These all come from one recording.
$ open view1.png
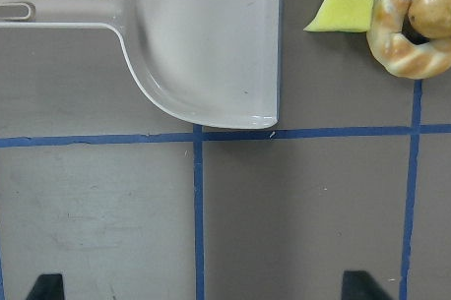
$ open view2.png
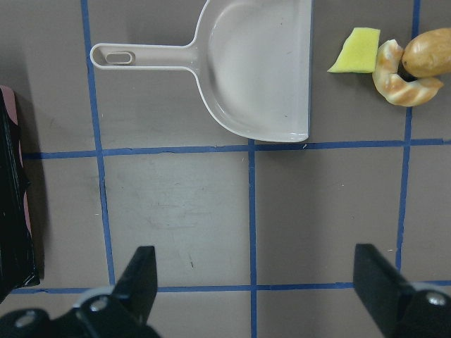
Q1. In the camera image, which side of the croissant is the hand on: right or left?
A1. left

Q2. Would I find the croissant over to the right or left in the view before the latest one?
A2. right

